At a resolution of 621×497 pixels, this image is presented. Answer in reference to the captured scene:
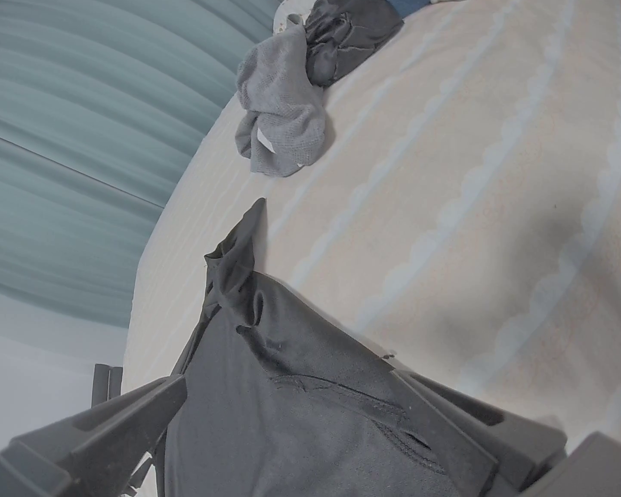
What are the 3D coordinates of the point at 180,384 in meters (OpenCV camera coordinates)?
(-0.053, 0.057, 0.073)

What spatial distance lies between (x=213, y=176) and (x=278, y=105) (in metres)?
0.39

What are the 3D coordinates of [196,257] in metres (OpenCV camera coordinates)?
(-0.232, 0.016, 0.417)

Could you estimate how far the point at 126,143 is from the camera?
99.2 centimetres

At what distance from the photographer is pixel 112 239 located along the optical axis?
4.187ft

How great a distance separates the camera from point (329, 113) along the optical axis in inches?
11.00

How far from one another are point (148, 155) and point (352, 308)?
59.60 inches

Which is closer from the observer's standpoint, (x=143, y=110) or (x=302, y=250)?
(x=302, y=250)

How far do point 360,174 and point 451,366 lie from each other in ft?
0.56

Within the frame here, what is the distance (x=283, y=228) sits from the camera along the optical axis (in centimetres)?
25.2

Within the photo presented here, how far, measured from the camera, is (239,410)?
0.630ft

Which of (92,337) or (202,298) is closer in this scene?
(202,298)

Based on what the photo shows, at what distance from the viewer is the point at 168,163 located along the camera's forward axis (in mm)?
1192

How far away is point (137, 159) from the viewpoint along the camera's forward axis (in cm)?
108.0

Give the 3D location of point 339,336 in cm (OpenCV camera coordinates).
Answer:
(2.2, 6.4, 15.6)

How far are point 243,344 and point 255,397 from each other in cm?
5.9

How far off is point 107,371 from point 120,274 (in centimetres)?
104.5

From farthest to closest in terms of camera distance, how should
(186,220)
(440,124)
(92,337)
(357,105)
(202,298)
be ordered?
1. (92,337)
2. (186,220)
3. (202,298)
4. (357,105)
5. (440,124)

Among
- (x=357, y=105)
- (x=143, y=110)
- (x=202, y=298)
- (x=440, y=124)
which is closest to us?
(x=440, y=124)

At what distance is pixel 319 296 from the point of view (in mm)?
186

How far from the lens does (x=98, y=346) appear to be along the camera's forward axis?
1.50 m

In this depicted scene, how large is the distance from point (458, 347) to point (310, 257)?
13.9 cm

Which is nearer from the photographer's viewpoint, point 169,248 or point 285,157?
point 285,157
